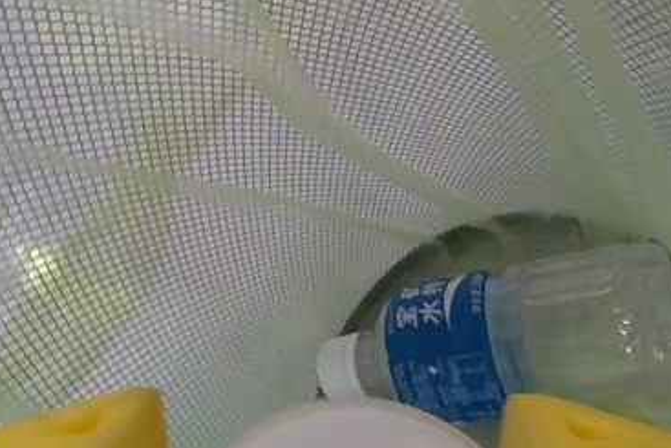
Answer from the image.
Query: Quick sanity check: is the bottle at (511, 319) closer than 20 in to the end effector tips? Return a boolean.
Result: true
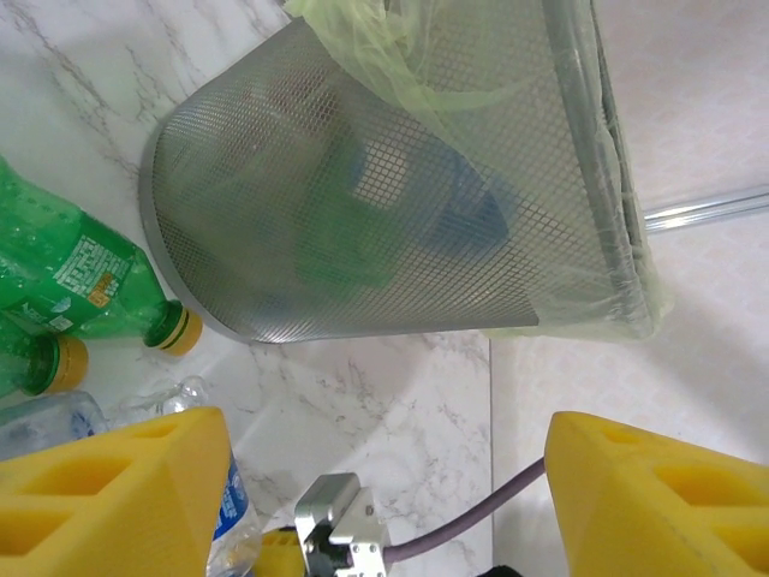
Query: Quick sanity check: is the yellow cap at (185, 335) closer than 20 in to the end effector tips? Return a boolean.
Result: true
